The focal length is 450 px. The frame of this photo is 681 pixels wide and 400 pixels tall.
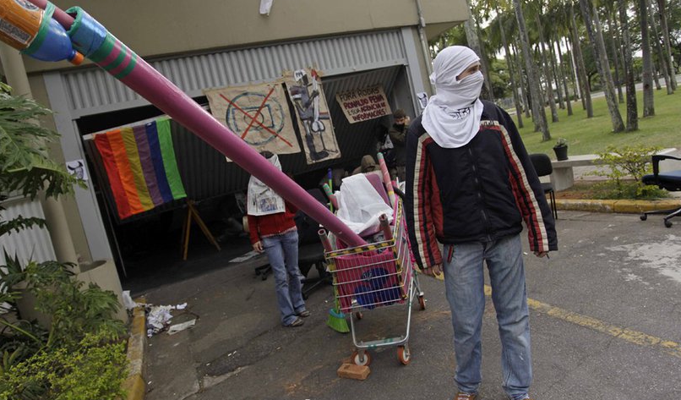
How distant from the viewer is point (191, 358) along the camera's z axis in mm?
4503

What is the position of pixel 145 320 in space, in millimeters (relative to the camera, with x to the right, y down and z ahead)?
(-2490, 1529, 5596)

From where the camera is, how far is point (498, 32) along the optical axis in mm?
30237

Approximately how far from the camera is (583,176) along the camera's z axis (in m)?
9.00

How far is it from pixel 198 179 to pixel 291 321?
19.2 ft

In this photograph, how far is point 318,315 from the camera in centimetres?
496

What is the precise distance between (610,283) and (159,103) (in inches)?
165

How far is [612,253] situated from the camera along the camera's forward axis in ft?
16.6

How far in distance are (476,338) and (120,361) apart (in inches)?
99.2

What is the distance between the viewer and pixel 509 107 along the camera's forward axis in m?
69.2

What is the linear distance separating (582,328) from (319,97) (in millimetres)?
5377

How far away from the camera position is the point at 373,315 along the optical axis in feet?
15.1

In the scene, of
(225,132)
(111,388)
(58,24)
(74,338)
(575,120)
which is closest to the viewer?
(58,24)

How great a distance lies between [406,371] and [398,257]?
2.80 feet

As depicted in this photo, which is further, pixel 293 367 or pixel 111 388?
pixel 293 367

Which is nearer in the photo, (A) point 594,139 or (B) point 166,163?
(B) point 166,163

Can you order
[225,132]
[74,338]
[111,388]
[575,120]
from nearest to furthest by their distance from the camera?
[225,132], [111,388], [74,338], [575,120]

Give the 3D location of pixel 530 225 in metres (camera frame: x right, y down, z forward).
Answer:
(1.12, 0.15, 2.77)

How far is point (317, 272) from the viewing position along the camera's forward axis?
6638 millimetres

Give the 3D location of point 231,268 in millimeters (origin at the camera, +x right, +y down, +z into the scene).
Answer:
(-1944, 1206, 7833)

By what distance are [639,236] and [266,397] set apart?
4.58 meters

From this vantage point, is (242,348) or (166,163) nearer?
(242,348)

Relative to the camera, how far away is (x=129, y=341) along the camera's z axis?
478 cm
